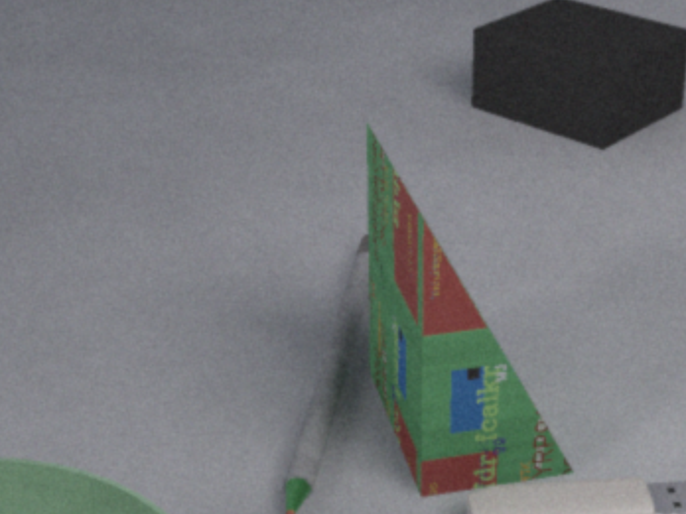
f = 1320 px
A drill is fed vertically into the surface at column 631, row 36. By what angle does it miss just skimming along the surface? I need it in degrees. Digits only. 90
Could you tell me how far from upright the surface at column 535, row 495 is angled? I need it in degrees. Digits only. 88
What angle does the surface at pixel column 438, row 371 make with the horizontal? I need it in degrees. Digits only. 90
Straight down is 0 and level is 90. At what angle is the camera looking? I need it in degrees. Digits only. 62
